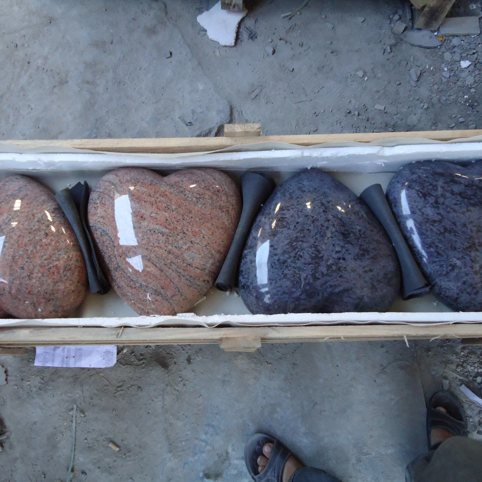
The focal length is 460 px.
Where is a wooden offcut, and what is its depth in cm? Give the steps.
Location: (459, 26)
Opposite edges: (439, 27), (479, 26)
Apparent size = √((479 - 439)² + (27 - 26)²) = 40 px
Real size ≈ 15.0 cm
Distance from the camera = focal length × real size / apparent size = 460 × 15.0 / 40 = 172.5 cm
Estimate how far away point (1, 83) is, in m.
1.767
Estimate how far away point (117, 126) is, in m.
1.704
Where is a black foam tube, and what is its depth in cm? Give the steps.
Location: (247, 216)
Opposite edges: (223, 290), (261, 174)
Apparent size = √((261 - 223)² + (290 - 174)²) = 122 px
Real size ≈ 30.8 cm
Distance from the camera = focal length × real size / apparent size = 460 × 30.8 / 122 = 116.1 cm
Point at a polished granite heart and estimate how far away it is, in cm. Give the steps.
Location: (317, 253)
Opposite edges: (247, 239), (398, 267)
Apparent size = √((398 - 247)² + (267 - 239)²) = 154 px
Real size ≈ 36.7 cm
Distance from the camera = focal length × real size / apparent size = 460 × 36.7 / 154 = 109.6 cm
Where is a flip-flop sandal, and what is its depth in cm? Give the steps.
Location: (445, 419)
Opposite edges: (437, 447), (445, 391)
Apparent size = √((445 - 437)² + (447 - 391)²) = 57 px
Real size ≈ 17.6 cm
Distance from the camera = focal length × real size / apparent size = 460 × 17.6 / 57 = 142.0 cm
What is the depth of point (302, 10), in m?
1.777
